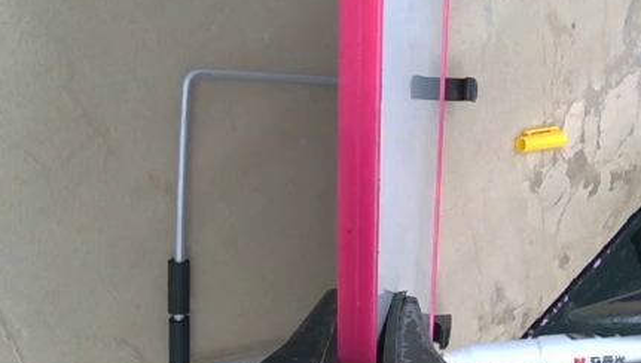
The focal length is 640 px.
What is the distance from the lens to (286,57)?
0.331m

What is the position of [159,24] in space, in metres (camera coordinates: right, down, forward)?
(-0.070, -0.070, 0.299)

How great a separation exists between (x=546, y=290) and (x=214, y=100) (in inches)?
12.04

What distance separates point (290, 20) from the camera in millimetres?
329

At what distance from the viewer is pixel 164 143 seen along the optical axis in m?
0.310

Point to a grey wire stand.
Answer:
[183,209]

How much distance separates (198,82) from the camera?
0.312 metres

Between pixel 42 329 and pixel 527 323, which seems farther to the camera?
pixel 527 323

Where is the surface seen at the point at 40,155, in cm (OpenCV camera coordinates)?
(-11.6, -1.1, 28.6)

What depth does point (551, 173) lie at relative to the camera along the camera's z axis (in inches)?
17.97

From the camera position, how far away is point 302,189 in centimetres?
35.1

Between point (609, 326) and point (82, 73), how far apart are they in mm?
232

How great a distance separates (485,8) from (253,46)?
159mm

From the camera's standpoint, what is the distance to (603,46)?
0.457 m

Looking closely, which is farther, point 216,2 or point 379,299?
point 216,2

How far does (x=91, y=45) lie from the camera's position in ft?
0.940

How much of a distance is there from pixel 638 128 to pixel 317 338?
18.73 inches

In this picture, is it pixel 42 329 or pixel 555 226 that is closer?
pixel 42 329
